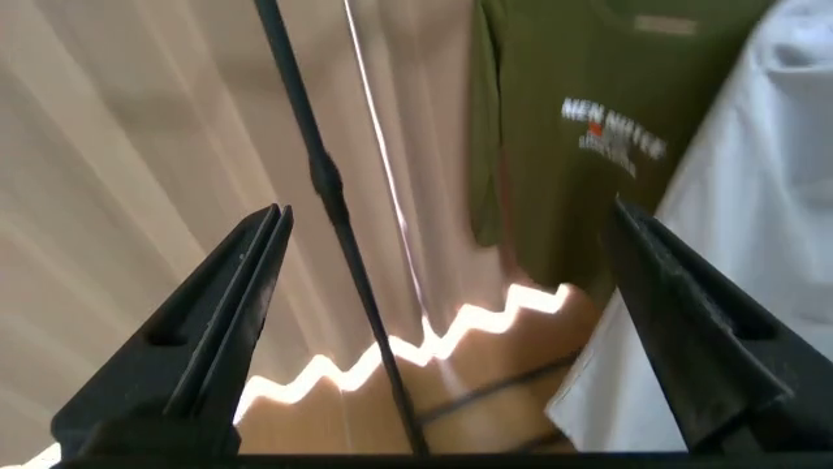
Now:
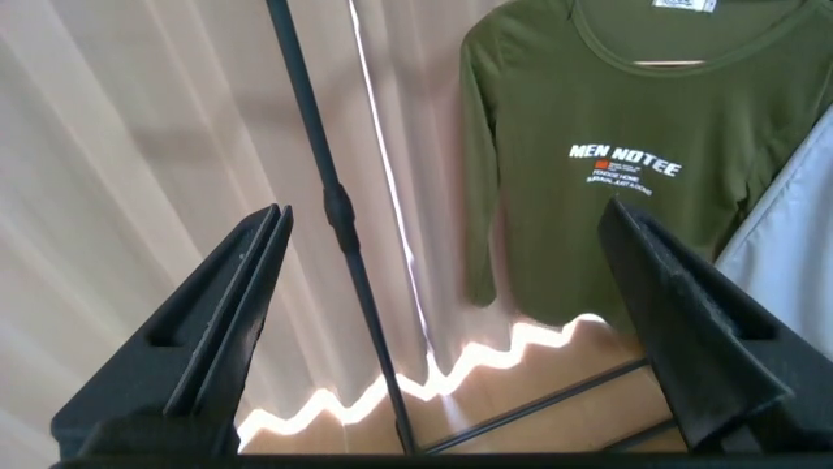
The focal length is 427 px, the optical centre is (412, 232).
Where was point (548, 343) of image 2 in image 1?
[542, 308]
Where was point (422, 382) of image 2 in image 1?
[417, 344]
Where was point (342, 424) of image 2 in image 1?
[340, 390]
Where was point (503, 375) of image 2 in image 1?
[497, 337]
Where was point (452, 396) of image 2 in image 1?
[447, 360]
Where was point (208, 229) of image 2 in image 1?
[195, 201]
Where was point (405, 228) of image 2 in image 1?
[397, 195]
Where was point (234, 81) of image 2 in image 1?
[212, 43]
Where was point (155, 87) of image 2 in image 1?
[127, 52]
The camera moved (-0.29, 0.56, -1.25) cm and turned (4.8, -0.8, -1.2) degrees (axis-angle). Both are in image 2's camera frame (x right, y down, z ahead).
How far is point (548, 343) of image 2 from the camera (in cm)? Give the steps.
Same point in image 1: (542, 308)
Lens distortion: small
Corrected for the turn = (542, 308) rotated by (-4.8, 0.8, 1.2) degrees = (549, 349)
Disparity in y = 349 - 343 = 6 px, too small to triangulate
Depth by eye ≈ 118.6 cm
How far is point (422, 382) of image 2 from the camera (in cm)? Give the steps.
Same point in image 1: (417, 344)
Lens distortion: small
Corrected for the turn = (417, 344) rotated by (-4.8, 0.8, 1.2) degrees = (420, 383)
Disparity in x = 420 - 422 = -2 px, too small to triangulate
Depth by eye ≈ 109.5 cm
